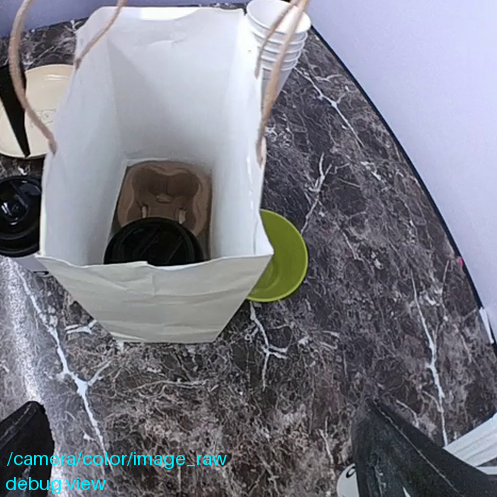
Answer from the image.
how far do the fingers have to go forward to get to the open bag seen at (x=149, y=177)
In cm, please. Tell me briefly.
Close to 37.6cm.
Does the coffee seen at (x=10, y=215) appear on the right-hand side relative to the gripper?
no
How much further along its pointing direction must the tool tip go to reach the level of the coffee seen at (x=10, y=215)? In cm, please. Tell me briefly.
23.3cm more.
